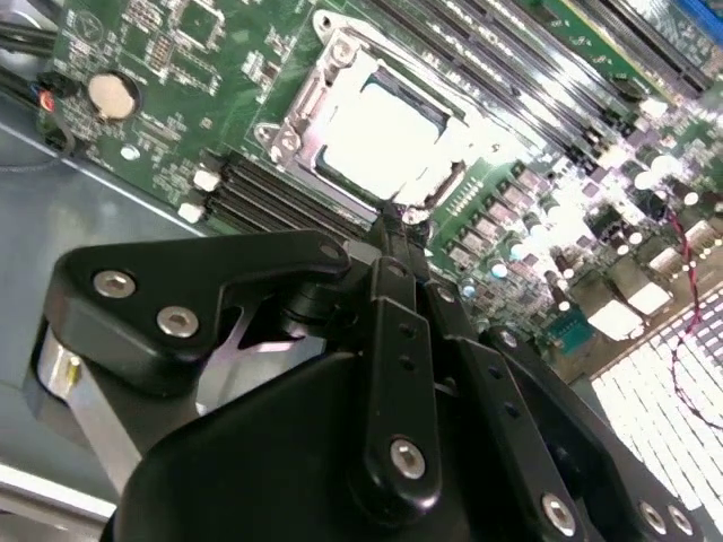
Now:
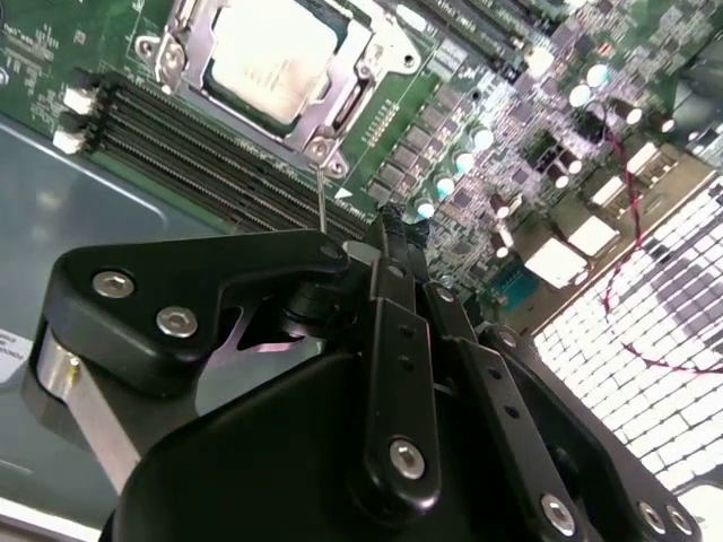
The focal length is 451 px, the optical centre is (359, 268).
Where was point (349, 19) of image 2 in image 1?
[449, 116]
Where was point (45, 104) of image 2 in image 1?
[166, 175]
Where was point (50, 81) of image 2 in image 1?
[174, 157]
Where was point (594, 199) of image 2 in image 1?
[650, 264]
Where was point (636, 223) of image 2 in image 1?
[689, 289]
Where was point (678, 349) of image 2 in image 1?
out of view
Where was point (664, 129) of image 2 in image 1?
[718, 209]
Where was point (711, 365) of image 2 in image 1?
out of view
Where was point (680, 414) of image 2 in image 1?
out of view
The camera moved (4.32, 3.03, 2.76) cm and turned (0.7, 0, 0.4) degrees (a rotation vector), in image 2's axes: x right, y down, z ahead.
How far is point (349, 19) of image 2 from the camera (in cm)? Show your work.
In image 1: (449, 116)
Lens distortion: small
Corrected for the turn = (449, 116) rotated by (-0.7, 0, -0.4) degrees = (448, 121)
Parallax in y = 121 − 19 = 102 px
Pixels from centre = 121 − 268 = -147 px
Depth = (focal length × move down − pixels from centre × move ahead) ÷ parallax = (451 × 3.03 − (-147) × 2.76) ÷ 102 = (1366.53 − (-405.72)) ÷ 102 = 1772.25 ÷ 102 = 17.4 cm
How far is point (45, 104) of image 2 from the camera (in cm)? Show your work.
In image 1: (166, 175)
Lens distortion: small
Corrected for the turn = (166, 175) rotated by (-0.7, 0, -0.4) degrees = (166, 182)
Parallax in x = 166 − 45 = 121 px
Pixels from centre = 166 − 359 = -193 px
Depth = (focal length × move right − pixels from centre × move ahead) ÷ parallax = (451 × 4.32 − (-193) × 2.76) ÷ 121 = (1948.32 − (-532.68)) ÷ 121 = 2481 ÷ 121 = 20.5 cm
